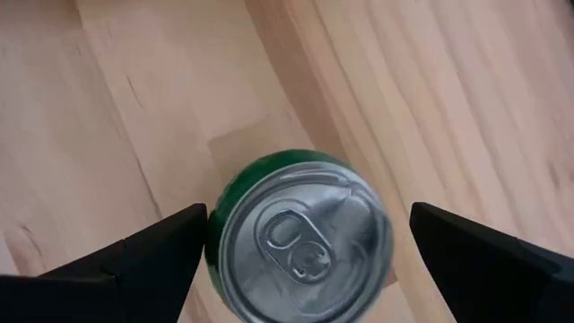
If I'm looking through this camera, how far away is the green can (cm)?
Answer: about 9.0 centimeters
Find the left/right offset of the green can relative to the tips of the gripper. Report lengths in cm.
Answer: 0.6 centimeters to the left
